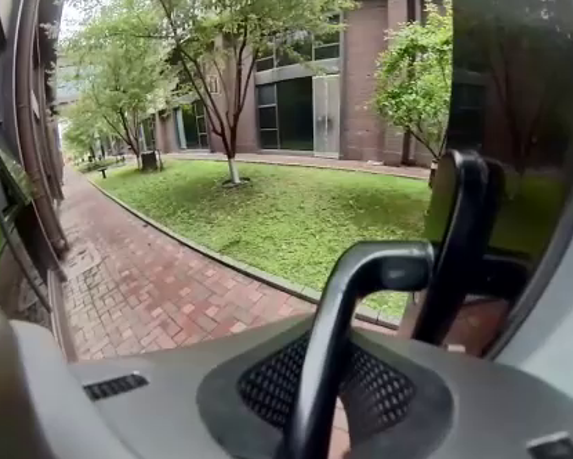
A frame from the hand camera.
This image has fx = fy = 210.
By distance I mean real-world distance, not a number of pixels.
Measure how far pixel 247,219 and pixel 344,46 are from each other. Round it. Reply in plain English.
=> The Euclidean distance from pixel 247,219 to pixel 344,46 measures 5.8 m.
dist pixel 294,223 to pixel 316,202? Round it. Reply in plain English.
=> From pixel 294,223 to pixel 316,202 it is 0.7 m.
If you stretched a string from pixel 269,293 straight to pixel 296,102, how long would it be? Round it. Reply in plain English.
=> A straight line from pixel 269,293 to pixel 296,102 would be 6.7 m long.
